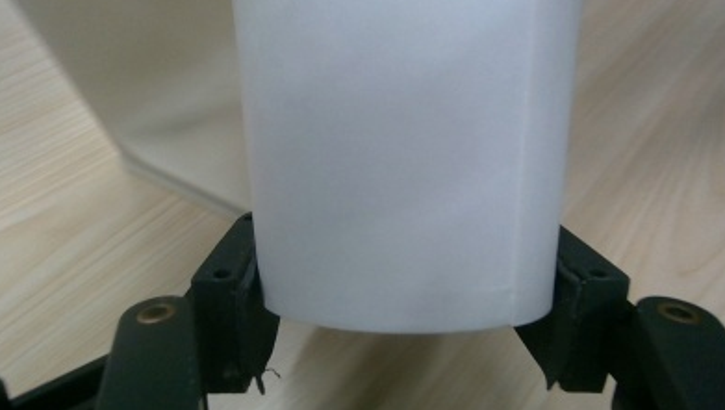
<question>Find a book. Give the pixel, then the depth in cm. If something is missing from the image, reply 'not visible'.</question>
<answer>not visible</answer>
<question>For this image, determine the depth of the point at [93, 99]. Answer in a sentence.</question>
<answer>The range from the camera to the point at [93, 99] is 15.1 centimeters.</answer>
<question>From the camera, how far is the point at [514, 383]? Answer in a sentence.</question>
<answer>From the viewpoint of this photo, the point at [514, 383] is 11.5 centimeters away.</answer>
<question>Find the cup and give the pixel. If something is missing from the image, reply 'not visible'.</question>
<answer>[405, 154]</answer>
